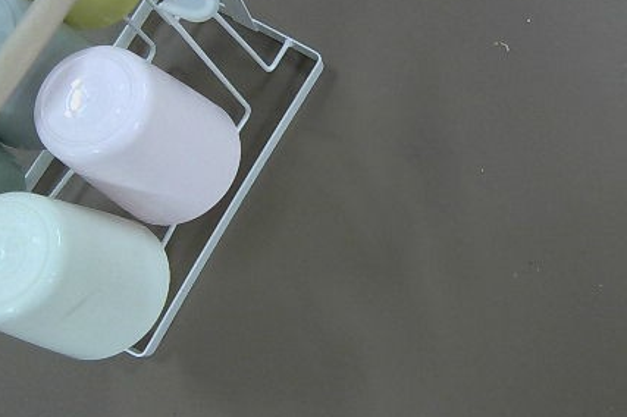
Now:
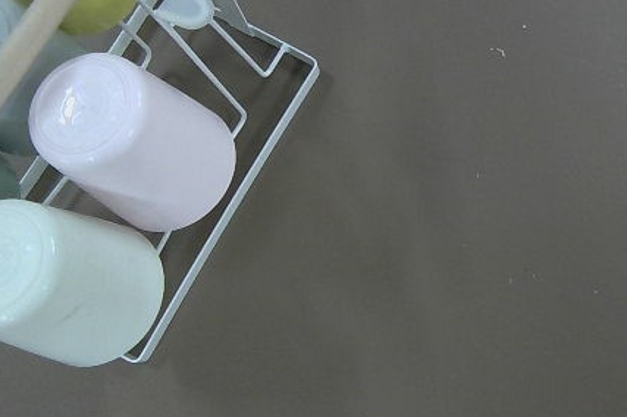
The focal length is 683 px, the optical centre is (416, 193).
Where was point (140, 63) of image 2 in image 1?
[145, 57]
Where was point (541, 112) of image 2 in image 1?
[545, 106]
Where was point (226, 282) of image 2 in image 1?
[231, 276]
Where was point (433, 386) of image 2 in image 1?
[438, 380]
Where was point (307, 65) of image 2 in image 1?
[311, 59]
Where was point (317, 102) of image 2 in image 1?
[321, 96]
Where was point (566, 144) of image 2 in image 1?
[570, 138]
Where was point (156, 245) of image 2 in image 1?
[161, 239]
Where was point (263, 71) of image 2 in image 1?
[267, 65]
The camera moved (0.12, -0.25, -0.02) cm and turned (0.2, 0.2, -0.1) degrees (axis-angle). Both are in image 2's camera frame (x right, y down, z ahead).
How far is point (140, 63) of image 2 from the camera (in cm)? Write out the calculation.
In image 1: (145, 57)
Lens distortion: small
Without the rotation = (145, 57) rotated by (-0.2, -0.2, 0.1) degrees = (143, 59)
Parallax in y = 59 - 63 = -4 px, too small to triangulate
Depth ~ 47.8 cm
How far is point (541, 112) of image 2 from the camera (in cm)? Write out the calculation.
In image 1: (545, 106)
Lens distortion: small
Without the rotation = (545, 106) rotated by (-0.2, -0.2, 0.1) degrees = (543, 109)
Parallax in y = 109 - 112 = -3 px, too small to triangulate
Depth ~ 47.2 cm
